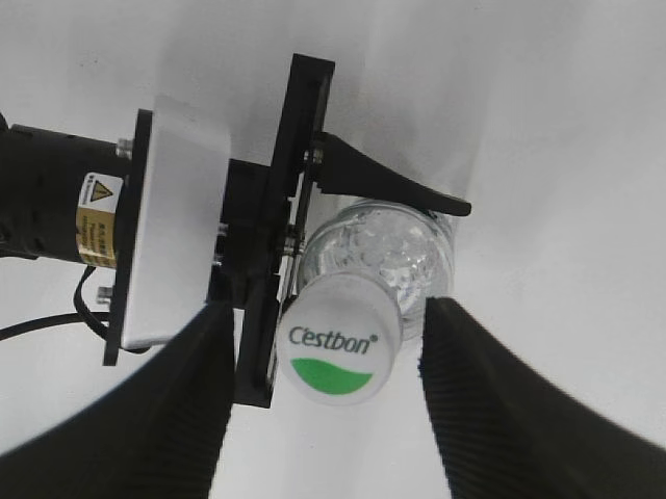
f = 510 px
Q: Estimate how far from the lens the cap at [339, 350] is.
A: 5.1 inches
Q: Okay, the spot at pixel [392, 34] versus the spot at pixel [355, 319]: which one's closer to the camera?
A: the spot at pixel [355, 319]
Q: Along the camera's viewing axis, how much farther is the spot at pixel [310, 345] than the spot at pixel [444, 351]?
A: 1.2 inches
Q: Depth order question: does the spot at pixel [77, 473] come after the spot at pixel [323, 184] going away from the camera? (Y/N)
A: N
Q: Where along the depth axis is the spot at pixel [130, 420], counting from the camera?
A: 2.9 inches
